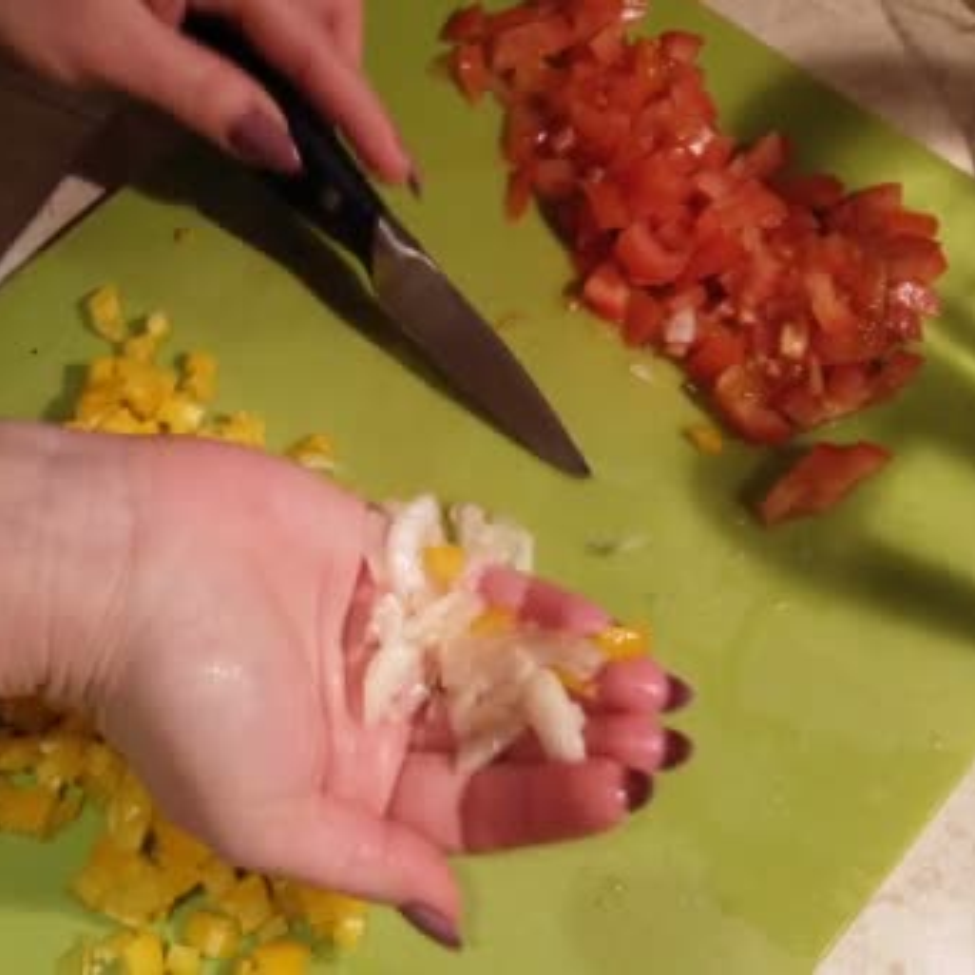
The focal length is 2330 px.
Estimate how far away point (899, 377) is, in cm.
61.2
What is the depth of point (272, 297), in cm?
63.2
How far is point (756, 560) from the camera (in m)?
0.597
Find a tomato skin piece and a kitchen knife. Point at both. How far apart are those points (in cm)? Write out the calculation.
Tomato skin piece: at (819, 480), depth ≈ 59.4 cm
Kitchen knife: at (397, 266), depth ≈ 60.0 cm
Offset in the image plane ≈ 12.1 cm
Depth offset = 60.0 − 59.4 = 0.6 cm
Distance = √(offset in the image plane² + depth offset²) = √(12.1² + 0.6²) = 12.1 cm
